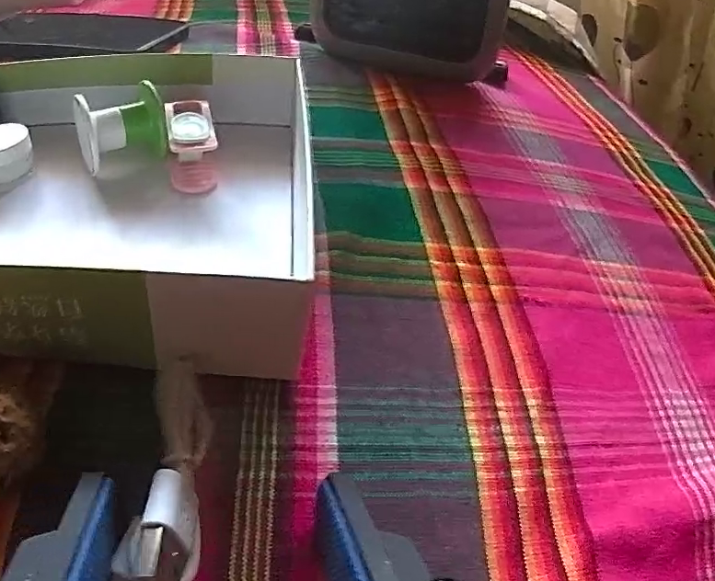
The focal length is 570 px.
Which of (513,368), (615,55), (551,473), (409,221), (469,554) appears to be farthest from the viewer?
(615,55)

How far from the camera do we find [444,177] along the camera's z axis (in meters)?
0.243

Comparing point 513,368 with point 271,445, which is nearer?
point 271,445

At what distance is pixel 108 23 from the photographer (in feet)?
1.084

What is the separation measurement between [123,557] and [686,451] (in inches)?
6.50

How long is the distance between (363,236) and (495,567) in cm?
12.0

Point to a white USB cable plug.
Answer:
[160, 539]

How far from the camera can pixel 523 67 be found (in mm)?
397

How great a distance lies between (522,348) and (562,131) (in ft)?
0.638

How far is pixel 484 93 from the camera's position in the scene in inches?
13.10

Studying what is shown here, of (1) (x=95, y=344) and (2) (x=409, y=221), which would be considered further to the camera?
(2) (x=409, y=221)

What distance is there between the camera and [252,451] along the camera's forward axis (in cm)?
13.2

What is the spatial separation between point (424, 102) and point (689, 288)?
0.167 metres

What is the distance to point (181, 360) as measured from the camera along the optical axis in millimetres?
138

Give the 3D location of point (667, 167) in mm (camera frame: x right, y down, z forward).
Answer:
(203, -80, 318)

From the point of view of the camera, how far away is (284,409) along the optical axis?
0.143 meters

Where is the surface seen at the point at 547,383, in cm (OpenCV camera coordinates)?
(5.9, 2.7, 16.6)

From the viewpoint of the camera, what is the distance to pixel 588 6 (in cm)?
49.1
